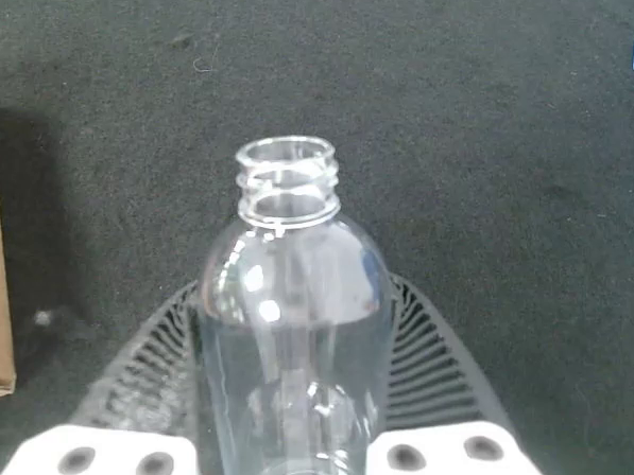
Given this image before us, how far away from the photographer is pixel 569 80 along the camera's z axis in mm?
252

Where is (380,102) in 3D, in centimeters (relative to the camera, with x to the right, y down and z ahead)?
(3.3, -6.9, 24.6)

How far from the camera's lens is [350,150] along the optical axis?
0.775 feet

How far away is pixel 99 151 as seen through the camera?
239 mm

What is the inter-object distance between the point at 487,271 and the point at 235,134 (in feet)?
0.449

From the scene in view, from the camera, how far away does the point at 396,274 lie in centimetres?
21.3

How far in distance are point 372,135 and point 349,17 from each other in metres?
0.078

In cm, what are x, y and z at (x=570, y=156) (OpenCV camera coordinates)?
(12.4, -4.0, 23.6)

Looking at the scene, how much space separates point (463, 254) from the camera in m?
0.217

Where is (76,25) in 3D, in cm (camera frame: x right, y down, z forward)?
(-13.5, -11.9, 27.0)

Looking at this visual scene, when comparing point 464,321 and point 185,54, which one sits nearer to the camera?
point 464,321

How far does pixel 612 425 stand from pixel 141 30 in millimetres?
294

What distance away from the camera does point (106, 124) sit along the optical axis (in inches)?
9.60

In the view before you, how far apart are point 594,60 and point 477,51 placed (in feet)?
0.205

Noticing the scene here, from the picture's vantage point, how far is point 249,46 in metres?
0.261

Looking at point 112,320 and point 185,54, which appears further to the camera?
point 185,54

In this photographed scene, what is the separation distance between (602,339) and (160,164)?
0.698 ft

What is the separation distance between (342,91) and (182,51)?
9.1 cm

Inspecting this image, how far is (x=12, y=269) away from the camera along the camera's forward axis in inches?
8.51

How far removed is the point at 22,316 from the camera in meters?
0.208
